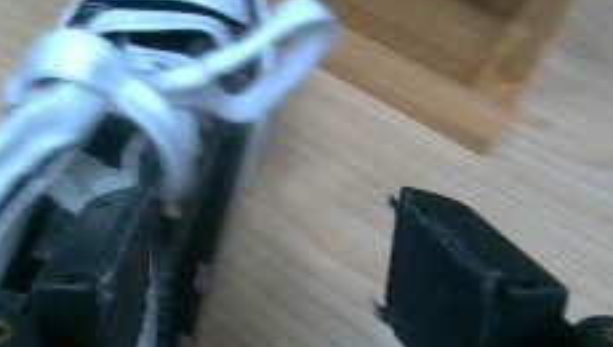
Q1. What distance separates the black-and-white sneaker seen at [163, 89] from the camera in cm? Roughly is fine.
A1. 14 cm

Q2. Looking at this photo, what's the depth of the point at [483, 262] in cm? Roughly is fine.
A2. 8 cm

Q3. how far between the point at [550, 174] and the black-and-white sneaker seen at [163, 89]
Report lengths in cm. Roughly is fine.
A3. 18 cm

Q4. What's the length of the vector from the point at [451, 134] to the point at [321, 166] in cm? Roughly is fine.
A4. 6 cm

